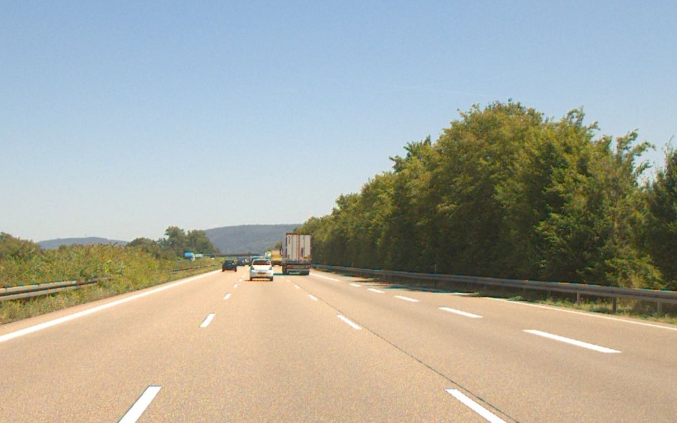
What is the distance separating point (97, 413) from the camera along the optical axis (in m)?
11.0

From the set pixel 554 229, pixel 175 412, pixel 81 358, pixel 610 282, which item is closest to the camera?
pixel 175 412

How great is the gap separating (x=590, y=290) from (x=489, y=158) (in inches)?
872

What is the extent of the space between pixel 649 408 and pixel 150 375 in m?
6.36

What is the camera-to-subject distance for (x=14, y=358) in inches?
657

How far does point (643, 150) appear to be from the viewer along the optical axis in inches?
1673

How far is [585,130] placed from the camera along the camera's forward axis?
5753 centimetres

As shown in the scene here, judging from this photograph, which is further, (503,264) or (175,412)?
(503,264)

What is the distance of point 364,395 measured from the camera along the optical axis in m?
12.6

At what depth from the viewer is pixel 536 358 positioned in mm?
17828

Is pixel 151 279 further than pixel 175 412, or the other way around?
pixel 151 279

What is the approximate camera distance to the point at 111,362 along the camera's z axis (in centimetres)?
1635

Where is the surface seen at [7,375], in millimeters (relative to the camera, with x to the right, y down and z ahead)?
(-4328, 2053, 14270)

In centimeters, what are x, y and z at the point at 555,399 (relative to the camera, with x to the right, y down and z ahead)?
(244, 202, 1259)

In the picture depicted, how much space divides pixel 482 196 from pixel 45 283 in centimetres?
3161

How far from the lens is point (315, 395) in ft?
41.1

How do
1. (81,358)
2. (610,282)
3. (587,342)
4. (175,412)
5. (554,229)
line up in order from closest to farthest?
(175,412) < (81,358) < (587,342) < (610,282) < (554,229)

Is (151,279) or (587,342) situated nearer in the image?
(587,342)

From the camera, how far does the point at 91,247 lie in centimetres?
4864

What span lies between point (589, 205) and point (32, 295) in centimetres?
2304

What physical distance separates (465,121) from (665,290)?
29871 millimetres

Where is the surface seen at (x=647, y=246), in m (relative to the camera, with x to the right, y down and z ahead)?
(9.71, 1.07, 35.41)

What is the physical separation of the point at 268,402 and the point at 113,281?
122 ft
